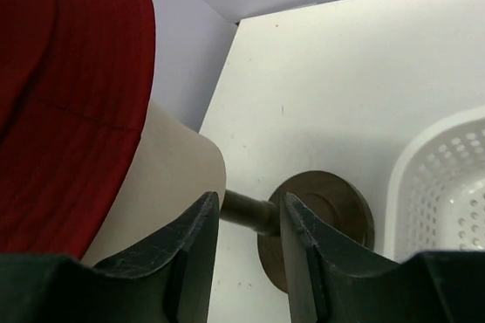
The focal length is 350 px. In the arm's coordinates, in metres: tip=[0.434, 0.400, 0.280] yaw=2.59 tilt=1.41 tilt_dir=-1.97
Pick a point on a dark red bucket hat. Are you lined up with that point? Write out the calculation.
Dark red bucket hat: pixel (51, 110)
Where the gripper would land, going straight down: (433, 267)
Error right in the image ≈ -0.056 m
Error up in the image ≈ 0.035 m
Image right, in the arm's axes = (cos(yaw), sin(yaw)) = (cos(2.59), sin(2.59)) = (-0.852, 0.524)
Image up, in the arm's axes = (-sin(yaw), cos(yaw)) = (-0.524, -0.852)
Move = error right × image right + error up × image up = -0.056 × (-0.852, 0.524) + 0.035 × (-0.524, -0.852) = (0.029, -0.059) m
Target = tip + move = (0.434, 0.400) + (0.029, -0.059) = (0.463, 0.341) m
Length of the move = √(0.029² + (-0.059)²) = 0.066 m
Lined up (within 0.02 m)? 0.066 ≥ 0.02, so no
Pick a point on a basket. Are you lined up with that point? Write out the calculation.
Basket: pixel (469, 188)
Where the gripper would land, going straight down: (433, 267)
Error right in the image ≈ 0.049 m
Error up in the image ≈ 0.065 m
Image right, in the arm's axes = (cos(yaw), sin(yaw)) = (cos(2.59), sin(2.59)) = (-0.852, 0.524)
Image up, in the arm's axes = (-sin(yaw), cos(yaw)) = (-0.524, -0.852)
Move = error right × image right + error up × image up = 0.049 × (-0.852, 0.524) + 0.065 × (-0.524, -0.852) = (-0.076, -0.030) m
Target = tip + move = (0.434, 0.400) + (-0.076, -0.030) = (0.358, 0.370) m
Length of the move = √((-0.076)² + (-0.030)²) = 0.082 m
Lined up (within 0.02 m)? 0.082 ≥ 0.02, so no
